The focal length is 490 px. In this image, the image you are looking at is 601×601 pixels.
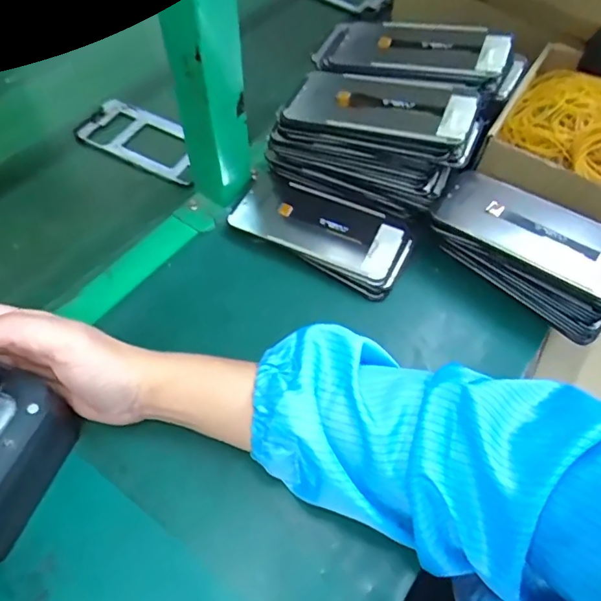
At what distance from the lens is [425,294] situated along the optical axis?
437mm

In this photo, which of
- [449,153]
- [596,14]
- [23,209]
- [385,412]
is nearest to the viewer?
[385,412]

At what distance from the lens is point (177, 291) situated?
0.425 meters

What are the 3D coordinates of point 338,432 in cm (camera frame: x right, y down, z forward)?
(2.4, 8.3, 30.4)

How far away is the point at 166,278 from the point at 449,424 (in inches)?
10.52

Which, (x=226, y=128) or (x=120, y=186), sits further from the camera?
(x=120, y=186)

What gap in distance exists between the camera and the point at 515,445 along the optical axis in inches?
10.68

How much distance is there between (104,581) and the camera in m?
0.312

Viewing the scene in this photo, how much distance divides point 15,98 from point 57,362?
17.30 inches

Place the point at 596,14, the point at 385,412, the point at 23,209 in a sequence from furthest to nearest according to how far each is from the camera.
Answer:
1. the point at 596,14
2. the point at 23,209
3. the point at 385,412

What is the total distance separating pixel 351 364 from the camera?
0.303 meters

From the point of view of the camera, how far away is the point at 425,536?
0.954ft

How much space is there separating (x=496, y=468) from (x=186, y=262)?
0.301 metres

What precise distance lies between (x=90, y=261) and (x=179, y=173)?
138mm

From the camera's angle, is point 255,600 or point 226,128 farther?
point 226,128

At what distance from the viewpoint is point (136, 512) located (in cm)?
33.1

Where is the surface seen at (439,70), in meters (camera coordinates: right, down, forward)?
(0.124, -0.205, 0.432)

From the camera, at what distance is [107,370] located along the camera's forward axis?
30.5cm

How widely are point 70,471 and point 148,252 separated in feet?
0.646

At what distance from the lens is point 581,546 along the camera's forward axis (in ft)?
0.756

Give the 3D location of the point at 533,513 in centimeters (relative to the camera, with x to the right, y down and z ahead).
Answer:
(11.8, 10.8, 24.5)

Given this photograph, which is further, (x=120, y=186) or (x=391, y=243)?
(x=120, y=186)

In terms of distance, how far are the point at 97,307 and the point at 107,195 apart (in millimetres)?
145
